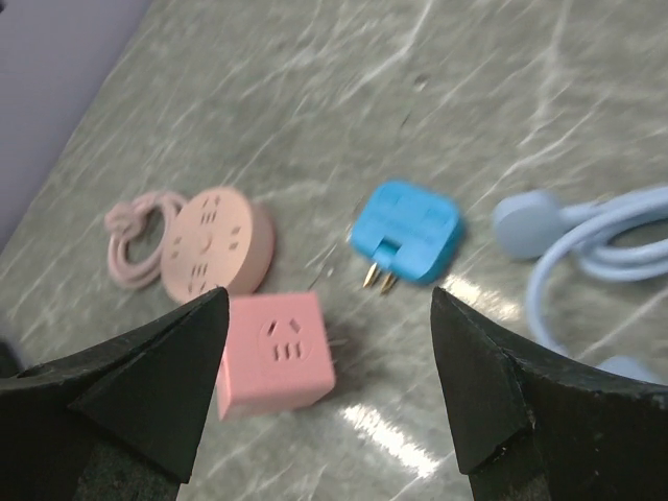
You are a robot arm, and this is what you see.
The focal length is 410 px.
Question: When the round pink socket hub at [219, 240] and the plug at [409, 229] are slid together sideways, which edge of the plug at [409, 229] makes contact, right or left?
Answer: left

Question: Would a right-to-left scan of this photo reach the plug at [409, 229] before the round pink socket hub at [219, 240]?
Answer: yes

